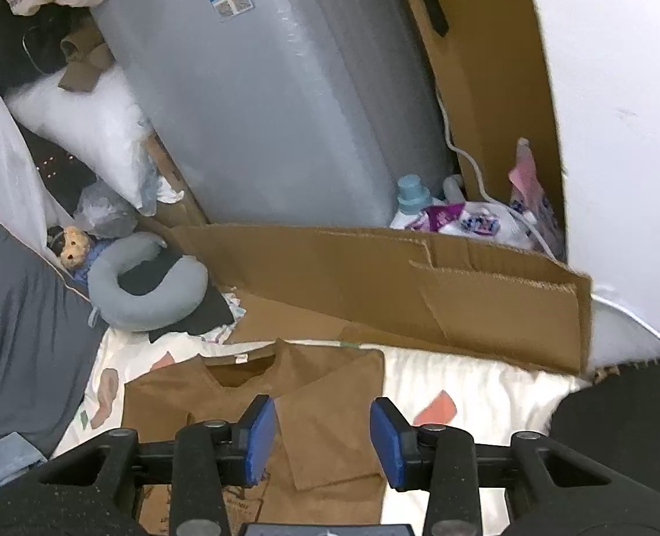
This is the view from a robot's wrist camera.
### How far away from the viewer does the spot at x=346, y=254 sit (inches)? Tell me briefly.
Estimated at 28.5 inches.

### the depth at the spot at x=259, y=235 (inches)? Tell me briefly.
Roughly 33.4 inches from the viewpoint.

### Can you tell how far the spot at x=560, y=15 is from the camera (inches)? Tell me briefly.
The spot at x=560, y=15 sits about 11.6 inches away.

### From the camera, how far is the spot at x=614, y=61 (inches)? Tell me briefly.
Roughly 11.5 inches from the viewpoint.

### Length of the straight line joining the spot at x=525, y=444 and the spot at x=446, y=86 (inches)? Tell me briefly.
Approximately 30.7 inches.

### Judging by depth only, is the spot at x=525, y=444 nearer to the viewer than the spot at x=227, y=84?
yes

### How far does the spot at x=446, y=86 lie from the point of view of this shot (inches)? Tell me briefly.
I'd estimate 29.1 inches.

